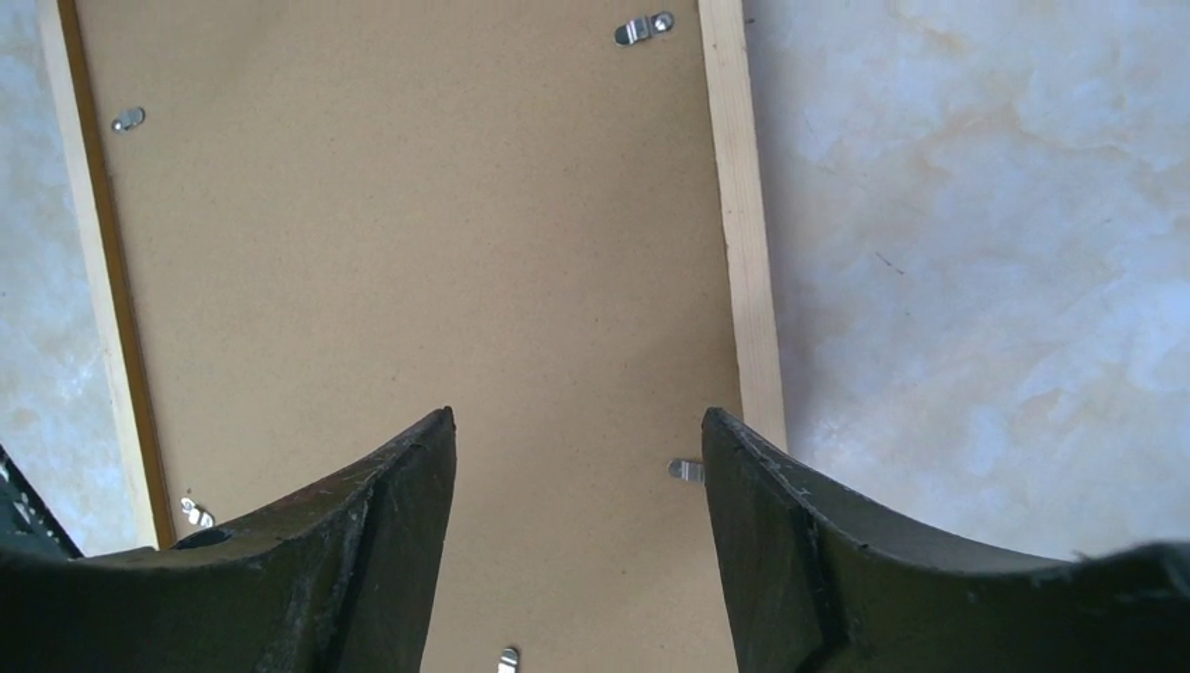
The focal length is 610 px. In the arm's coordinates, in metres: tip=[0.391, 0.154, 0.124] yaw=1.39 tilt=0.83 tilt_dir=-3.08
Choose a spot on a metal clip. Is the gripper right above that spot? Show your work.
Metal clip: pixel (646, 27)
Where the gripper would land: (646, 375)
Error right in the image ≈ 0.000 m
Error up in the image ≈ 0.133 m
Image right, in the arm's axes = (cos(yaw), sin(yaw)) = (cos(1.39), sin(1.39)) = (0.180, 0.984)
Image up, in the arm's axes = (-sin(yaw), cos(yaw)) = (-0.984, 0.180)
Move = error right × image right + error up × image up = 0.000 × (0.180, 0.984) + 0.133 × (-0.984, 0.180) = (-0.131, 0.024) m
Target = tip + move = (0.391, 0.154) + (-0.131, 0.024) = (0.260, 0.178) m
Length of the move = √((-0.131)² + 0.024²) = 0.133 m
Lined up (within 0.02 m)? 0.133 ≥ 0.02, so no
